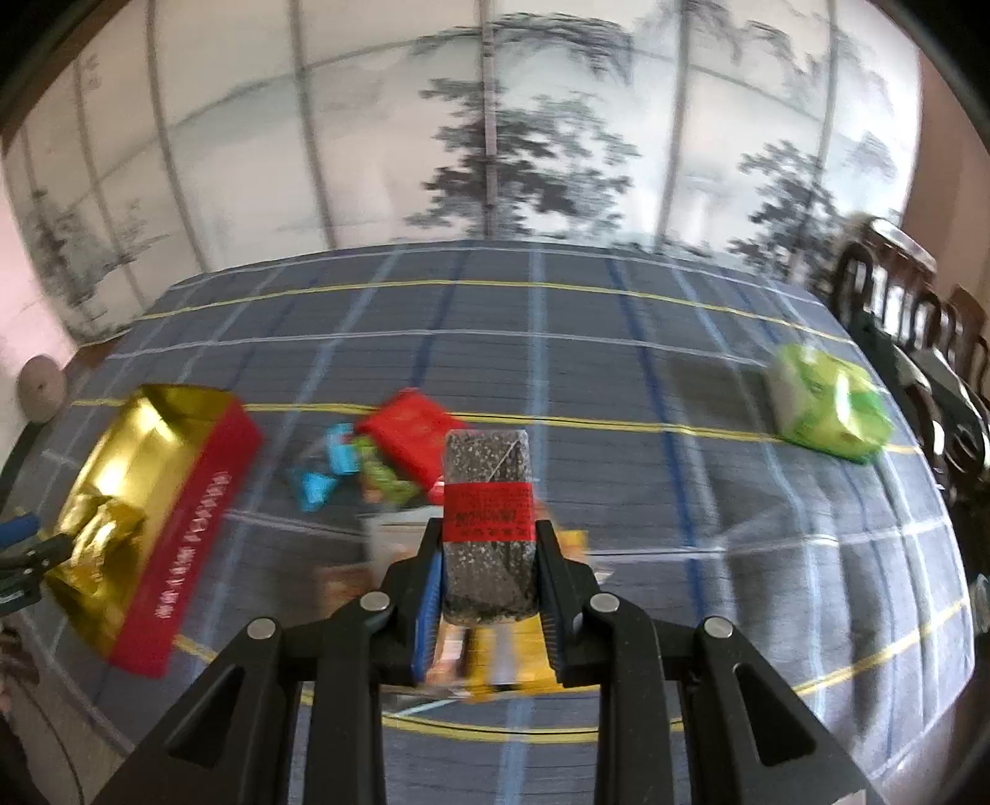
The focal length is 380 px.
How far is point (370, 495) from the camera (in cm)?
23.1
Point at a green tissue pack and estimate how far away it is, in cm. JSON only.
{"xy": [812, 409], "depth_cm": 23.5}
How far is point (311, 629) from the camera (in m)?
0.069
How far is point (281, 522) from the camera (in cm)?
23.4
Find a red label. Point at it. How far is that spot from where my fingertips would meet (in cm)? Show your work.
Where the fingertips would meet: at (490, 533), depth: about 12.9 cm
Red label: at (493, 509), depth: about 10.8 cm
Forward = object depth - fingertip depth = 10.8 - 12.9 = -2.1 cm
Right of the fingertips: about 0.1 cm
Down from the fingertips: about -1.3 cm
Total distance = sqrt(forward^2 + right^2 + down^2) = sqrt((-2.1)^2 + 0.1^2 + (-1.3)^2) = 2.5 cm
